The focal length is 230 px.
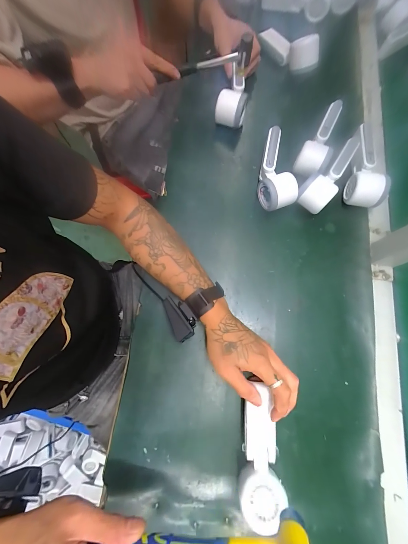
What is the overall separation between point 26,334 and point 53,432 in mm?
772

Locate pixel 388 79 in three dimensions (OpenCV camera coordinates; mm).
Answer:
(429, -449, 527)

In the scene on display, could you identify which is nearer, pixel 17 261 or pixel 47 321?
pixel 17 261

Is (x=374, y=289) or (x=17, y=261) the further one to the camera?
(x=374, y=289)

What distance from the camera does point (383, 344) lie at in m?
0.378

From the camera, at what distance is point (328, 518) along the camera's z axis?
0.316 meters

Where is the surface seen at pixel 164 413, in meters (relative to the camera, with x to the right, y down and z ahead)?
(-0.061, 0.218, 0.348)

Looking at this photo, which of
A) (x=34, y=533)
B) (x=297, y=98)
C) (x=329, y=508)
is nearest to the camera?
(x=34, y=533)

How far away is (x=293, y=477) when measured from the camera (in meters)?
0.331

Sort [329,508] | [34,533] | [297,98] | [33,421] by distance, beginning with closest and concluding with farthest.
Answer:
[34,533] < [329,508] < [297,98] < [33,421]

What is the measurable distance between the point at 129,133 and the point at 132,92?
0.729ft

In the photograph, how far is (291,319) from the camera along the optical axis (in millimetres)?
386

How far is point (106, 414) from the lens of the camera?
482mm

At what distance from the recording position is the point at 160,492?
0.330 m

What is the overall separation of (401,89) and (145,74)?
0.575 meters

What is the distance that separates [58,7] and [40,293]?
53.5cm

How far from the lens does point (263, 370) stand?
290 mm

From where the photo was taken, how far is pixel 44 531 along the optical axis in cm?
21.2

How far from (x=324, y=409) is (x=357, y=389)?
0.062 m

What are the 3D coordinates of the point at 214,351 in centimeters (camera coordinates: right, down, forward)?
(1.6, 11.2, 31.9)

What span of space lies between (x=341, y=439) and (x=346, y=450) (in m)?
0.015

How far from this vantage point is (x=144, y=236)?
0.348 metres

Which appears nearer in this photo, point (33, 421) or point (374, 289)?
point (374, 289)
